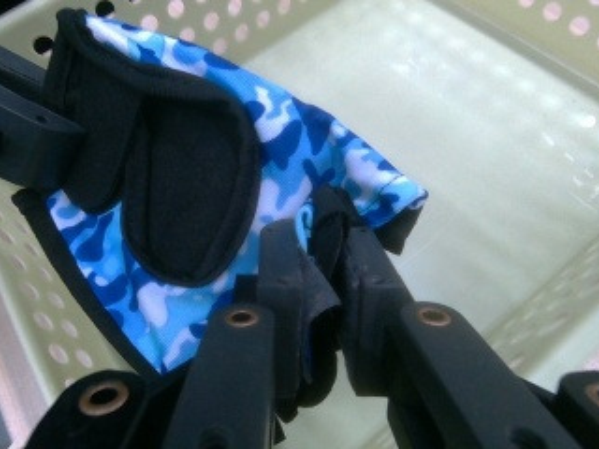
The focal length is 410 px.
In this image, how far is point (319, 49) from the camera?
24.1 cm

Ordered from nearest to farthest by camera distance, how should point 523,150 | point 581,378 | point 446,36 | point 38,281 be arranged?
point 581,378 → point 38,281 → point 523,150 → point 446,36

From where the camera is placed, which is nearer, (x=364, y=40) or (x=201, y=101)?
(x=201, y=101)

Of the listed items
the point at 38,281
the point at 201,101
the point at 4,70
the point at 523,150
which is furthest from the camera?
the point at 523,150

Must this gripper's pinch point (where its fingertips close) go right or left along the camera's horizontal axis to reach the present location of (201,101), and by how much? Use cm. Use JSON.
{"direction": "left", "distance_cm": 2.3}

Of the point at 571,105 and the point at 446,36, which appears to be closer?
the point at 571,105

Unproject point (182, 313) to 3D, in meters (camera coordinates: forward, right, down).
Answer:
(0.090, -0.026, 0.020)

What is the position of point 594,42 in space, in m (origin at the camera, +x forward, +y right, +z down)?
(0.202, 0.140, -0.087)

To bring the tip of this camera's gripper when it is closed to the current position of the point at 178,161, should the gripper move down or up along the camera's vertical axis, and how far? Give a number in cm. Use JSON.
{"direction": "up", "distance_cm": 2.1}

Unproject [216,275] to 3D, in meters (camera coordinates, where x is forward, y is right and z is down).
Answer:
(0.091, -0.019, 0.012)

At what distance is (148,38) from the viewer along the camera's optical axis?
85 millimetres

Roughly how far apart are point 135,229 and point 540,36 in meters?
0.228

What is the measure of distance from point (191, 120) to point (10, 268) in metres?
0.117

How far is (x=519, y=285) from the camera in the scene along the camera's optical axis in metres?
0.175

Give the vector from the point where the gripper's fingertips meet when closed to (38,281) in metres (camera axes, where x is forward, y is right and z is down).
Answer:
(0.050, -0.111, 0.017)

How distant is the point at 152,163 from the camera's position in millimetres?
96

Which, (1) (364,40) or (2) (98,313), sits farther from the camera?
(1) (364,40)

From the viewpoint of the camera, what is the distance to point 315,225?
3.62 inches

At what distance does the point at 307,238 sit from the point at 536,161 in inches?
6.16

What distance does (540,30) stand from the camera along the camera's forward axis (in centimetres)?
21.7

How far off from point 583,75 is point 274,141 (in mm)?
203

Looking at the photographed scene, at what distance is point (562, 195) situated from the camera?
19.1 centimetres

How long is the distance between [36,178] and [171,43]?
0.050 metres

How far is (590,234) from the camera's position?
0.595 ft

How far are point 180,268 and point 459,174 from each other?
0.500ft

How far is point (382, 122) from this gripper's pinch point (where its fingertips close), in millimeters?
126

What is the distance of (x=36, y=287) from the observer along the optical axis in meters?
0.160
